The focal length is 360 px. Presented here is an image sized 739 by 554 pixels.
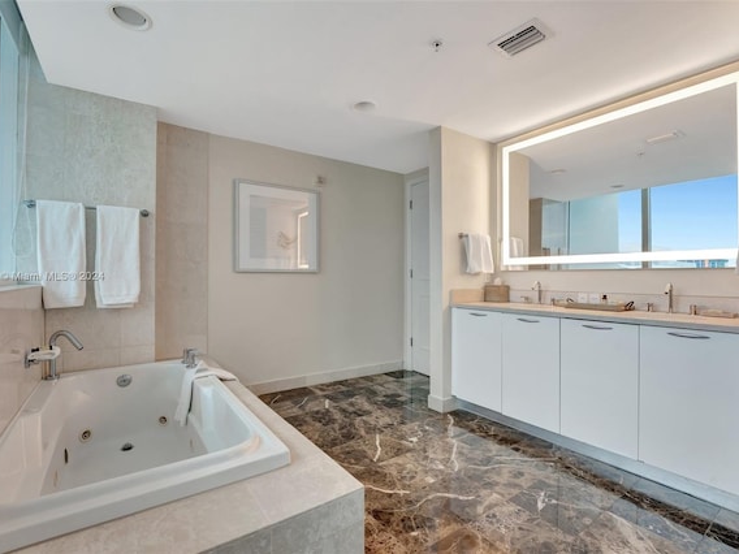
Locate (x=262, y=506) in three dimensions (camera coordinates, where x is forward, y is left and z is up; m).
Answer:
(1.01, 0.31, -0.65)

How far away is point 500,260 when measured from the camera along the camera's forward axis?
3.22 meters

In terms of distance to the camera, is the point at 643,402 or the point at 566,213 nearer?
the point at 643,402

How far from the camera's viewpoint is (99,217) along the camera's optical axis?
220 cm

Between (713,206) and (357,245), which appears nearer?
(713,206)

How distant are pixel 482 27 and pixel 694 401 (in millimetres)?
2053

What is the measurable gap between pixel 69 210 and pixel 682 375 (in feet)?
11.3

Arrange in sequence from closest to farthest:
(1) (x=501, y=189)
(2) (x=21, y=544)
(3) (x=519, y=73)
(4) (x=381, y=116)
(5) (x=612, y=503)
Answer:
(2) (x=21, y=544) → (5) (x=612, y=503) → (3) (x=519, y=73) → (4) (x=381, y=116) → (1) (x=501, y=189)

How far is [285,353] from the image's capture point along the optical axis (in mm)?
3368

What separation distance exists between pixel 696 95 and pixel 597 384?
5.82ft

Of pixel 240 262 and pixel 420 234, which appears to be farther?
pixel 420 234

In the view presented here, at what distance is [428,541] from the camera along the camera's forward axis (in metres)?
1.48

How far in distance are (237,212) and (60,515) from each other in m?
2.50

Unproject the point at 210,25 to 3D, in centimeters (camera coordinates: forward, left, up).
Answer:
(169, 76, 120)

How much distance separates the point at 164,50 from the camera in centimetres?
186

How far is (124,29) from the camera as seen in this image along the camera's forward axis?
1.70 meters

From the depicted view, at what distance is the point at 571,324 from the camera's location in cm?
226

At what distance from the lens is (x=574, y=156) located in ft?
9.22

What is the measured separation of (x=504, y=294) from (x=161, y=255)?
2.78 meters

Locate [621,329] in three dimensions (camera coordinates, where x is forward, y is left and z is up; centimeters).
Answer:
(205, -138, -29)

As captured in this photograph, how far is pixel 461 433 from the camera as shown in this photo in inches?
99.1

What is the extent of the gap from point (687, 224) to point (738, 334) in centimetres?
85

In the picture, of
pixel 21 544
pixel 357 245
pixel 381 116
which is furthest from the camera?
pixel 357 245
